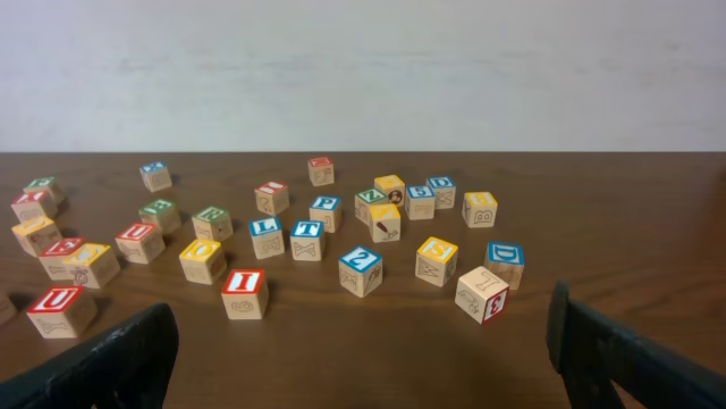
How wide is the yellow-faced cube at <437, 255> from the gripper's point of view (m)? approx. 0.038 m
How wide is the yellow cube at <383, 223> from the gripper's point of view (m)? approx. 0.033 m
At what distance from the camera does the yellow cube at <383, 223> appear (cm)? approx. 39.9 cm
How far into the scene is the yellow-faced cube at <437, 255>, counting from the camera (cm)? approx. 34.1 cm
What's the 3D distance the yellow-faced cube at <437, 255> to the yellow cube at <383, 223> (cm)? approx. 7.8 cm
